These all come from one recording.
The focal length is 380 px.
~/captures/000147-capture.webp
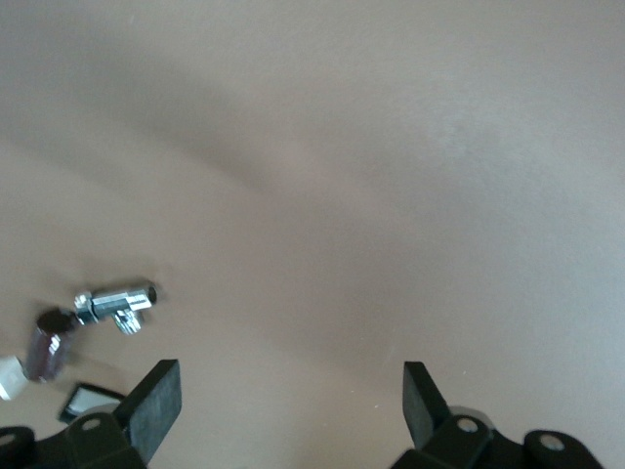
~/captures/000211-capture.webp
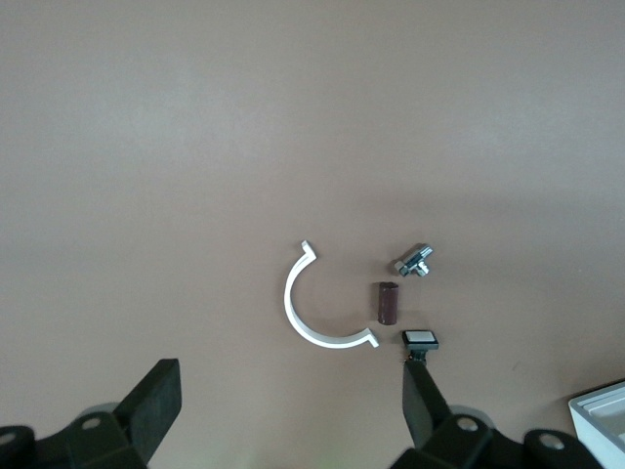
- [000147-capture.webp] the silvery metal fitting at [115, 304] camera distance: 29.4 centimetres.
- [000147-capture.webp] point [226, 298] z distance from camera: 31.8 centimetres.
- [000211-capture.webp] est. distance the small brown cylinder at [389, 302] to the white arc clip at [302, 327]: 13.9 centimetres.
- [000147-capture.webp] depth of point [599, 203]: 28.8 centimetres.
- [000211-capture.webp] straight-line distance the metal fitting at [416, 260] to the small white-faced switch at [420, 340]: 12.8 centimetres.
